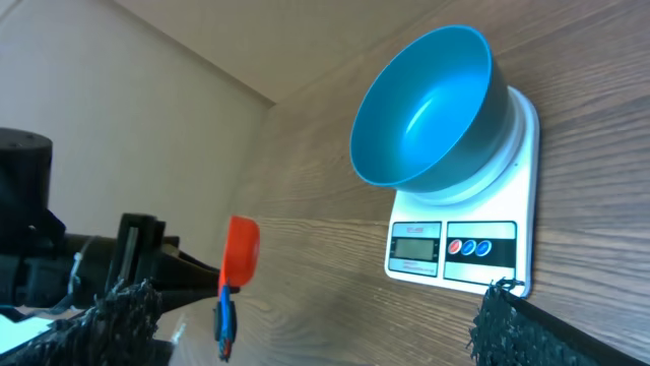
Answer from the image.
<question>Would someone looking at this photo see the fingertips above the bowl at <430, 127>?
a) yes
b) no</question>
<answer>b</answer>
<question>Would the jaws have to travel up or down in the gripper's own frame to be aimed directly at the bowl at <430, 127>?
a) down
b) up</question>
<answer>a</answer>
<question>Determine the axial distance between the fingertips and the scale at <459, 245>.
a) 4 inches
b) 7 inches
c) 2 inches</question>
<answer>b</answer>
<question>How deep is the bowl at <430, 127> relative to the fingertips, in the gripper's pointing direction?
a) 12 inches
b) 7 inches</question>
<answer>a</answer>
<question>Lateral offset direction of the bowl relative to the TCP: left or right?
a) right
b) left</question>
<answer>a</answer>
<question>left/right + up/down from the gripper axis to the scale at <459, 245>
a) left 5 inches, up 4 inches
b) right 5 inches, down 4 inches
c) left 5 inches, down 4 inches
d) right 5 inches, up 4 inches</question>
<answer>b</answer>
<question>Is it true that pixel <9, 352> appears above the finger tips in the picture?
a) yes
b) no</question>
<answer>b</answer>
